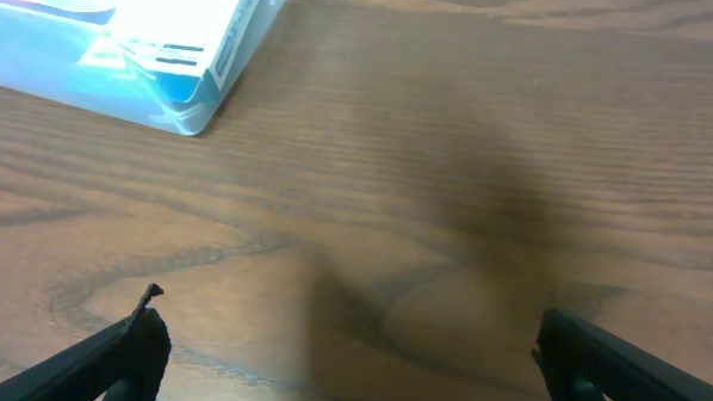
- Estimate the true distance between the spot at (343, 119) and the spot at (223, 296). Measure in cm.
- Somewhere around 11.7 cm.
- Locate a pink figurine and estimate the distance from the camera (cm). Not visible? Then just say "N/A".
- N/A
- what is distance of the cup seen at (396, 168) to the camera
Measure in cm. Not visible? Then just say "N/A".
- N/A
